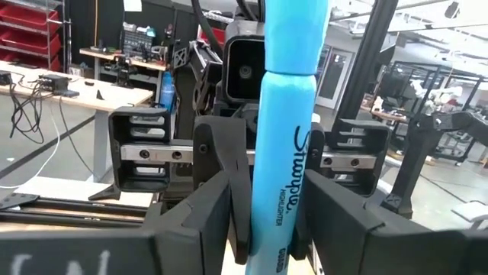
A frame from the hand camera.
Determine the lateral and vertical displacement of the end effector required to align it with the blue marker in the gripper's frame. About 0.3 cm right and 6.1 cm up.
